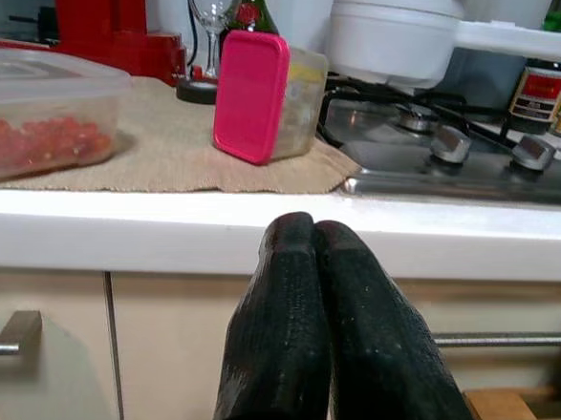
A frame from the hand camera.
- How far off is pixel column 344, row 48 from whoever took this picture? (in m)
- 0.546 metres, roughly.
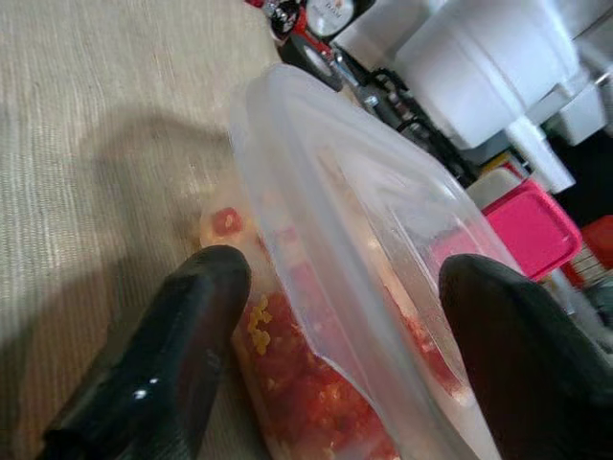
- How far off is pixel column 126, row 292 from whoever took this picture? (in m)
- 0.108 metres, roughly.
